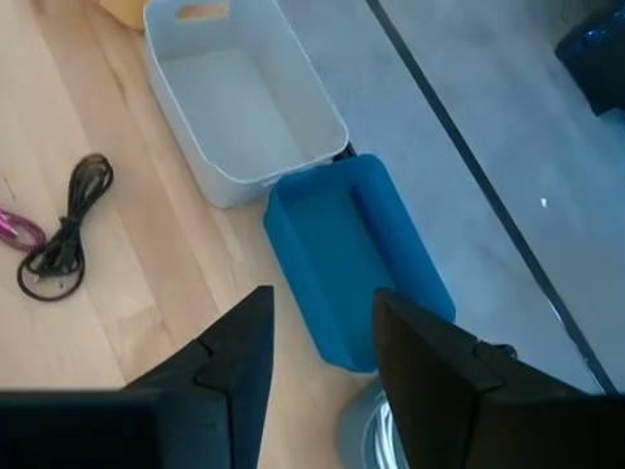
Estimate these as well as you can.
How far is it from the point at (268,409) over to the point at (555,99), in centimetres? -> 242.0 cm
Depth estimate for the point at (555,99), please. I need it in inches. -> 88.2 in
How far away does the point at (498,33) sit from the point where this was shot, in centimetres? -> 224.3 cm
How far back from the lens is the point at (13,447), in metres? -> 0.032 m
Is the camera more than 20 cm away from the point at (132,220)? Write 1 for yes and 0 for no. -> 1
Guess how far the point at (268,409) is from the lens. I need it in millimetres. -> 373 mm
